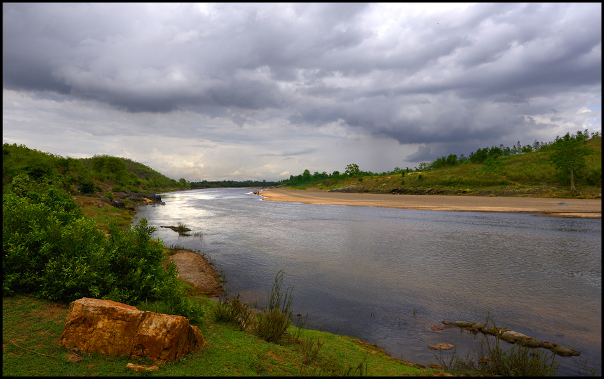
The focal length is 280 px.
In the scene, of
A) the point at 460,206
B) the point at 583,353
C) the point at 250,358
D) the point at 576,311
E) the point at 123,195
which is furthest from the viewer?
the point at 123,195

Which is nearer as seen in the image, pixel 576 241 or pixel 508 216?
pixel 576 241

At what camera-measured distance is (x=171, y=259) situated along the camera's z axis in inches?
634

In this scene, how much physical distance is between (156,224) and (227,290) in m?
23.3

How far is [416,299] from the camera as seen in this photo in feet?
39.2

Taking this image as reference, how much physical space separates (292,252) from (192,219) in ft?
73.4

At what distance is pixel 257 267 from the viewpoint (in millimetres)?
16297

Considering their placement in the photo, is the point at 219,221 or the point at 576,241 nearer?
the point at 576,241

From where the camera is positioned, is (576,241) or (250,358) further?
(576,241)

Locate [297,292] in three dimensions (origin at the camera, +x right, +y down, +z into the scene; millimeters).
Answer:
(-213, 4635, 12625)

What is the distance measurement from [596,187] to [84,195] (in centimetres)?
9107

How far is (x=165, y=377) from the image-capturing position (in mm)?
4629

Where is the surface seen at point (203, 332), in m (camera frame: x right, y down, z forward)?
(-2.41, 3.49, 6.88)

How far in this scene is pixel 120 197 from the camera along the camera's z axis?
59906 mm

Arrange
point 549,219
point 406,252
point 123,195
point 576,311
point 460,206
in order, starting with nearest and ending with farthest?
point 576,311, point 406,252, point 549,219, point 460,206, point 123,195

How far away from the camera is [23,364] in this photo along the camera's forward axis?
4.48 m

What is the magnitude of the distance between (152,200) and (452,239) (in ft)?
226

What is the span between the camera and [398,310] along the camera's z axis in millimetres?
10953

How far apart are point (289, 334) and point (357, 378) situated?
9.23ft

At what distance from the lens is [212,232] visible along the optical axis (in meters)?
28.0

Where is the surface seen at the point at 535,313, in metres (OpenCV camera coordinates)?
(8.78, 4.70, 10.64)

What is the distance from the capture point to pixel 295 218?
3941cm

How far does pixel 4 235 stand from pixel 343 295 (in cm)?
1123
